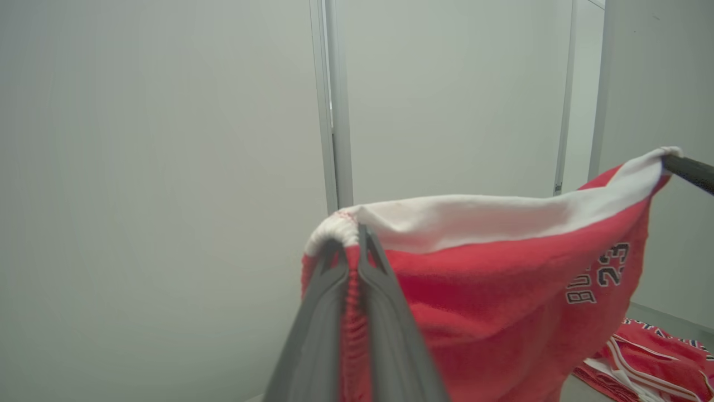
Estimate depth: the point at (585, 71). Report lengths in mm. 1006 mm.
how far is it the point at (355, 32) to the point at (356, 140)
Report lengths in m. 0.244 m.
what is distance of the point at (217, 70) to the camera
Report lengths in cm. 50.9 cm.
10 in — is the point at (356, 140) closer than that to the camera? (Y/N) N.
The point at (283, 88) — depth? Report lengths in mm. 579 mm.
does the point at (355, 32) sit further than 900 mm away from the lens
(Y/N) N.
